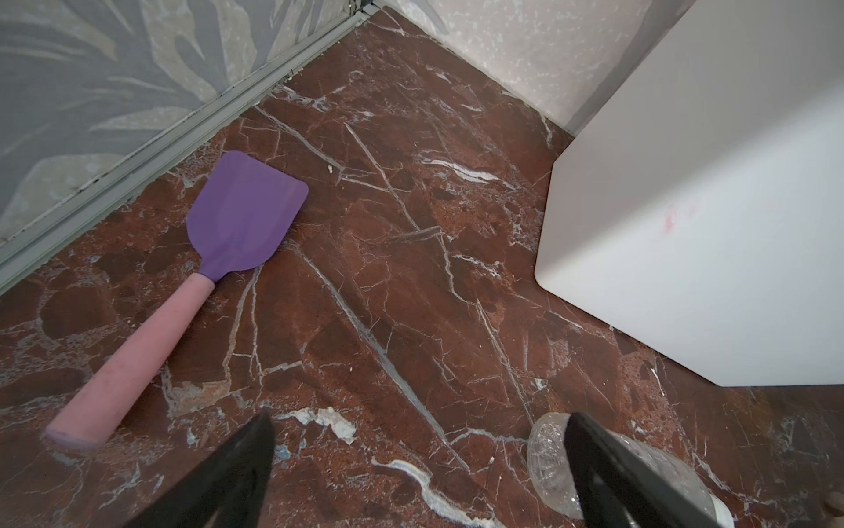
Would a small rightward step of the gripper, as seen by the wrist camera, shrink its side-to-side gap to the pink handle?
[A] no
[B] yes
A
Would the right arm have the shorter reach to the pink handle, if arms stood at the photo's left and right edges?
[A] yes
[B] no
B
